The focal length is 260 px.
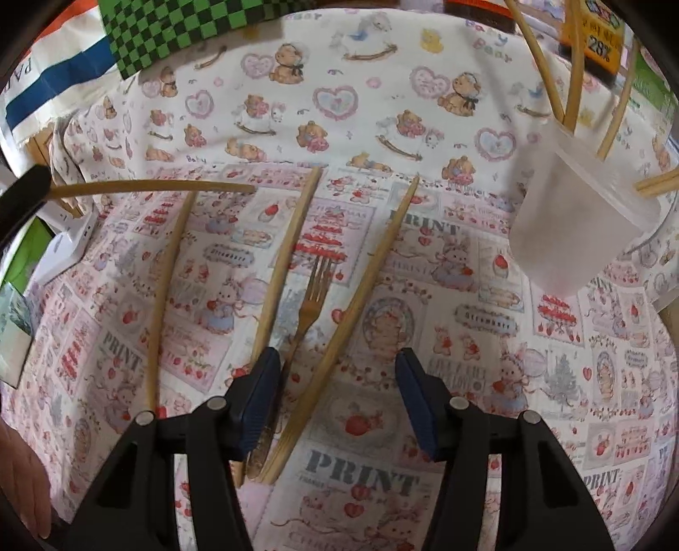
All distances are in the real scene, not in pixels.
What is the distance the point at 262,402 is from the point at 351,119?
0.661 ft

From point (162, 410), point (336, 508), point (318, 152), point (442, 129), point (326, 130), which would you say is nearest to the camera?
point (336, 508)

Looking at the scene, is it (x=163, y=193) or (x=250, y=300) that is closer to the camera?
(x=250, y=300)

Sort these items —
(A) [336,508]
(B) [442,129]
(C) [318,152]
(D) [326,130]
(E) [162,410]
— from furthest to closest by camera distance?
(C) [318,152] > (D) [326,130] > (B) [442,129] > (E) [162,410] > (A) [336,508]

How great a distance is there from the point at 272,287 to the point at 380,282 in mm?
64

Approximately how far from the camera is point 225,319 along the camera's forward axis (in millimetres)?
143

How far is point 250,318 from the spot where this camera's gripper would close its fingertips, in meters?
0.056

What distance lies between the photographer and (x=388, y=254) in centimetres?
16.2

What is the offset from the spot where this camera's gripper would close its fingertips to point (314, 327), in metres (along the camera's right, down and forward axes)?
(-0.014, -0.014, 0.009)

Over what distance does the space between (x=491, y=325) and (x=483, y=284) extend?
0.029 metres

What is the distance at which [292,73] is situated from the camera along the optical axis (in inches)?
5.75

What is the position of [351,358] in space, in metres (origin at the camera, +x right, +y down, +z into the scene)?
(0.007, 0.036, 0.128)

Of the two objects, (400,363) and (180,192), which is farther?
(180,192)

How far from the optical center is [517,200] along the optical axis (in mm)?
186

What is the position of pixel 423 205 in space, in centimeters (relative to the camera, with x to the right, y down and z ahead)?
(6.6, -6.2, 18.6)

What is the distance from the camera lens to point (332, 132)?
191mm

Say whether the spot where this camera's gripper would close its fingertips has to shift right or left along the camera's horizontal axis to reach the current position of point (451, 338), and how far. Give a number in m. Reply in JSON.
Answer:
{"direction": "right", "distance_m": 0.061}

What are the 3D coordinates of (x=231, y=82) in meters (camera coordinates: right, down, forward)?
(-0.090, -0.172, 0.155)

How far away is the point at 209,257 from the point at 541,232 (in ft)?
0.738

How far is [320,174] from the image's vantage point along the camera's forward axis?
212 millimetres

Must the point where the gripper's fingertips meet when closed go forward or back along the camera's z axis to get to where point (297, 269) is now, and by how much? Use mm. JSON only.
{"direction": "forward", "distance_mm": 30}

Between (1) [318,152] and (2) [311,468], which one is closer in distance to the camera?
(2) [311,468]

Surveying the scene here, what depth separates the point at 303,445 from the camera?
105 mm

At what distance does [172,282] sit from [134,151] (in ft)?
0.764

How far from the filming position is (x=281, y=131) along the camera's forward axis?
0.198 metres

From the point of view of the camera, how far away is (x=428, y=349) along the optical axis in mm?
128

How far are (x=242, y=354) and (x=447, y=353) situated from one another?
11.0cm
